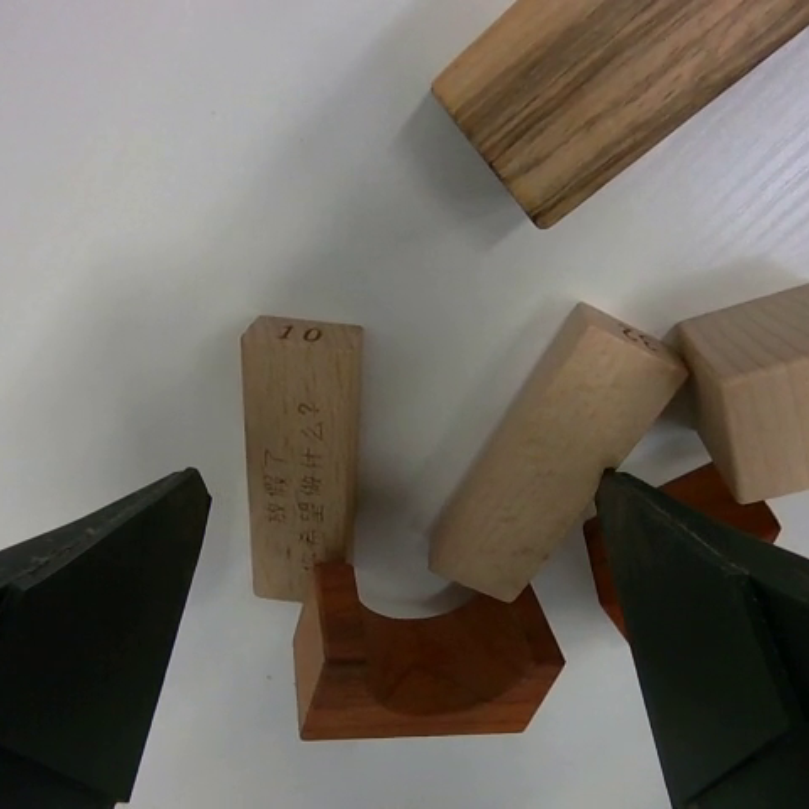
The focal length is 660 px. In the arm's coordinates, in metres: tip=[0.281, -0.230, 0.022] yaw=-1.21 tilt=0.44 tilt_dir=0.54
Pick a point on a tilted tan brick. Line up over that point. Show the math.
Tilted tan brick: pixel (557, 457)
Spot straight below the gripper: (406, 449)
Gap right in the picture ≈ 0.035 m
Gap up in the picture ≈ 0.006 m
Picture right, in the arm's axes = (cos(yaw), sin(yaw)) = (cos(-1.21), sin(-1.21)) = (0.353, -0.936)
Picture up, in the arm's axes = (-sin(yaw), cos(yaw)) = (0.936, 0.353)
Move = gap right · picture right + gap up · picture up = 0.035 · (0.353, -0.936) + 0.006 · (0.936, 0.353) = (0.018, -0.031) m
Goal = tip + move = (0.281, -0.230) + (0.018, -0.031) = (0.299, -0.261) m
Distance to move = √(0.018² + (-0.031)²) = 0.036 m
Already lined up (within 0.02 m)? 0.036 ≥ 0.02, so no
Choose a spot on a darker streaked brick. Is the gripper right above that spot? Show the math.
Darker streaked brick: pixel (605, 83)
Spot straight below the gripper: (406, 449)
Gap right in the picture ≈ 0.035 m
Gap up in the picture ≈ 0.082 m
Picture right, in the arm's axes = (cos(yaw), sin(yaw)) = (cos(-1.21), sin(-1.21)) = (0.353, -0.936)
Picture up, in the arm's axes = (-sin(yaw), cos(yaw)) = (0.936, 0.353)
Move = gap right · picture right + gap up · picture up = 0.035 · (0.353, -0.936) + 0.082 · (0.936, 0.353) = (0.089, -0.004) m
Goal = tip + move = (0.281, -0.230) + (0.089, -0.004) = (0.370, -0.234) m
Distance to move = √(0.089² + (-0.004)²) = 0.089 m
Lined up (within 0.02 m)? 0.089 ≥ 0.02, so no
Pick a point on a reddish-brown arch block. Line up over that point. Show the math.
Reddish-brown arch block: pixel (422, 649)
Spot straight below the gripper: (406, 449)
Gap right in the picture ≈ 0.004 m
Gap up in the picture ≈ -0.051 m
Picture right, in the arm's axes = (cos(yaw), sin(yaw)) = (cos(-1.21), sin(-1.21)) = (0.353, -0.936)
Picture up, in the arm's axes = (-sin(yaw), cos(yaw)) = (0.936, 0.353)
Move = gap right · picture right + gap up · picture up = 0.004 · (0.353, -0.936) + (-0.051) · (0.936, 0.353) = (-0.046, -0.022) m
Goal = tip + move = (0.281, -0.230) + (-0.046, -0.022) = (0.235, -0.252) m
Distance to move = √((-0.046)² + (-0.022)²) = 0.051 m
Already lined up (within 0.02 m)? 0.051 ≥ 0.02, so no
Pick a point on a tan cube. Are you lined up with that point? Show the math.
Tan cube: pixel (794, 391)
Spot straight below the gripper: (406, 449)
Gap right in the picture ≈ 0.076 m
Gap up in the picture ≈ 0.030 m
Picture right, in the arm's axes = (cos(yaw), sin(yaw)) = (cos(-1.21), sin(-1.21)) = (0.353, -0.936)
Picture up, in the arm's axes = (-sin(yaw), cos(yaw)) = (0.936, 0.353)
Move = gap right · picture right + gap up · picture up = 0.076 · (0.353, -0.936) + 0.030 · (0.936, 0.353) = (0.055, -0.061) m
Goal = tip + move = (0.281, -0.230) + (0.055, -0.061) = (0.336, -0.291) m
Distance to move = √(0.055² + (-0.061)²) = 0.082 m
Lined up (within 0.02 m)? 0.082 ≥ 0.02, so no
